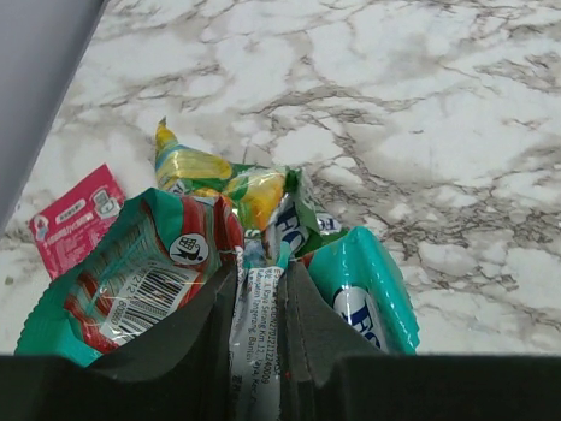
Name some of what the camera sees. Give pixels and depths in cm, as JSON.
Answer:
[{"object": "teal-green packet", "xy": [130, 279], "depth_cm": 16.2}, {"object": "yellow-green packet", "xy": [202, 172], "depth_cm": 30.0}]

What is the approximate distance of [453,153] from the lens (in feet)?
1.19

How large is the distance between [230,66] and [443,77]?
0.20m

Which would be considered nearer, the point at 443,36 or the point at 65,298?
the point at 65,298

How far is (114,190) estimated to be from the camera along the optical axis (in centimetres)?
40.6

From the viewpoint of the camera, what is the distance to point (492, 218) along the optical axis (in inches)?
13.14

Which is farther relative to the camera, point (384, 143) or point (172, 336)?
point (384, 143)

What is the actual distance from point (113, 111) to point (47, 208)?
113mm

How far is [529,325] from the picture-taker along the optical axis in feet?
0.98

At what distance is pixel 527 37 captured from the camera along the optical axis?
0.39m

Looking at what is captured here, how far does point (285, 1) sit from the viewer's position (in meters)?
0.48

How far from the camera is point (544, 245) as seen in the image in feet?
1.04

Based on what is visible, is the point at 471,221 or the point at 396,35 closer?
the point at 471,221

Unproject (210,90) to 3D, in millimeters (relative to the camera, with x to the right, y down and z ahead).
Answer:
(-66, -113, 446)

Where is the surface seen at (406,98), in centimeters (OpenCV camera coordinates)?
(10.5, -9.4, 39.4)

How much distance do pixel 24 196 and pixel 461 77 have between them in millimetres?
404

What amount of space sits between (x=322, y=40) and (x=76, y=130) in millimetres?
253

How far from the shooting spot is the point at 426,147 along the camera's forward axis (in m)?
0.37
